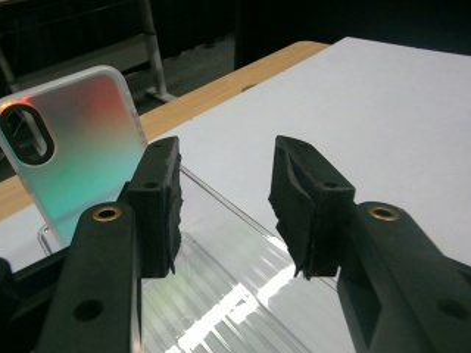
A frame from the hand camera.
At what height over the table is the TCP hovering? 12.8 cm
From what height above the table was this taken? 20.5 cm
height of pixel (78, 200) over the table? 8.2 cm
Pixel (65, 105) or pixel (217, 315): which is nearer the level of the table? Pixel (217, 315)
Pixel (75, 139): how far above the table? 11.6 cm
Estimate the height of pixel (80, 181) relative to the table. 9.2 cm
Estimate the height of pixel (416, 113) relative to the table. 0.0 cm
